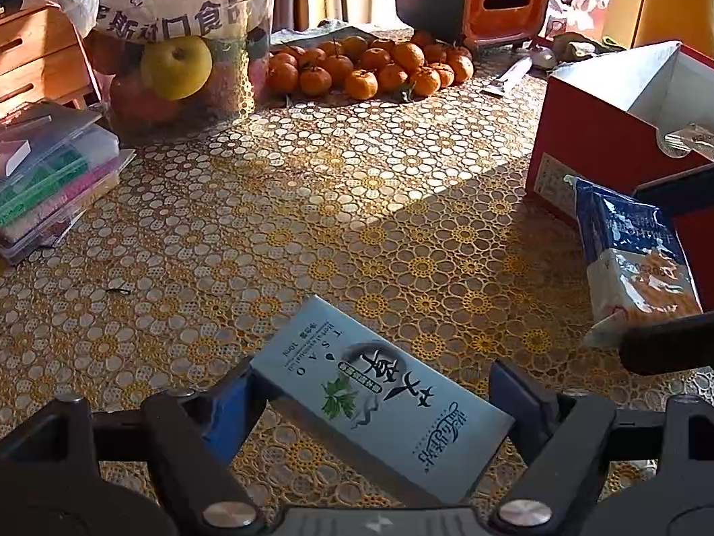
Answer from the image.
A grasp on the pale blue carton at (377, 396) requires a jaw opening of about 3 centimeters.
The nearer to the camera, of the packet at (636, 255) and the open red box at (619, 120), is the packet.
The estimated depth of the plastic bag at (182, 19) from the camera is 37 centimeters.
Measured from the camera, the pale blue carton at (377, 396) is 12 centimeters away.
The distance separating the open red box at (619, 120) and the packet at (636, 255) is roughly 18 centimeters.
